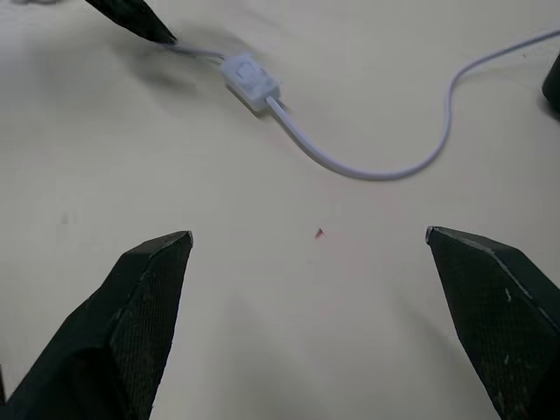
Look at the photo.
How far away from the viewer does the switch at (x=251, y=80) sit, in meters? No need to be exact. 0.25
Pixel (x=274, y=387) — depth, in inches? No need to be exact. 5
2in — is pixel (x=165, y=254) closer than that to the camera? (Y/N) N
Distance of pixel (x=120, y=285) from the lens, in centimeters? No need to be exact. 7
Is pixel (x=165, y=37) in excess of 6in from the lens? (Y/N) Y
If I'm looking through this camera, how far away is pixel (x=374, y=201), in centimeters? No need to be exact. 20
